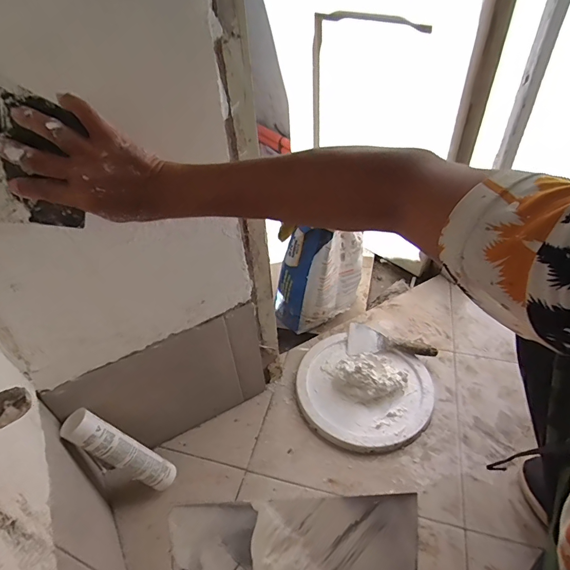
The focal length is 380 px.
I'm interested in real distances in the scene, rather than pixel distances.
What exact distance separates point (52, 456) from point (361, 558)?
516 millimetres

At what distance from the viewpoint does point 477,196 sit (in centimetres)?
28.3

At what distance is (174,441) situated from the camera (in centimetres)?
83.3

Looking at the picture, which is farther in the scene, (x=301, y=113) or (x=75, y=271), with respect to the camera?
(x=301, y=113)

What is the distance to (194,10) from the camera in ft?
1.412

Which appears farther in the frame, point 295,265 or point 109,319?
point 295,265

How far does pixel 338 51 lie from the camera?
50.00 inches

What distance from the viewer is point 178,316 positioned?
25.59 inches

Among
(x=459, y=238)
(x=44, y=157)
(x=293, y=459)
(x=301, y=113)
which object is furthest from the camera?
(x=301, y=113)

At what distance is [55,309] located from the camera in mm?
538

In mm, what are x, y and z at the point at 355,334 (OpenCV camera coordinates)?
(192, 135, 1020)

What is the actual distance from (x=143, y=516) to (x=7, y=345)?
1.360 ft

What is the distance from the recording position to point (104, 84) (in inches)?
18.89

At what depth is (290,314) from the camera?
1.108 m

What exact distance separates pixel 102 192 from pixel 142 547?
62.9 centimetres

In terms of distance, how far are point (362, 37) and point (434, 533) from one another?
129.7cm

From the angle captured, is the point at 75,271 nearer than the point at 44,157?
No

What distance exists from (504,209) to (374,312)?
889 mm

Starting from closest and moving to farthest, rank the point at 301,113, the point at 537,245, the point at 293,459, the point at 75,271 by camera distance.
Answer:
the point at 537,245, the point at 75,271, the point at 293,459, the point at 301,113

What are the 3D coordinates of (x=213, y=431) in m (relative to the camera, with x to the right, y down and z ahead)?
(-0.159, 0.328, 0.847)

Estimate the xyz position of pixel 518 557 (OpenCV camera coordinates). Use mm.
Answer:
(414, 483, 647)

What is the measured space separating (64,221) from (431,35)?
95.4cm

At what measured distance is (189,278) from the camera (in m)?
0.621
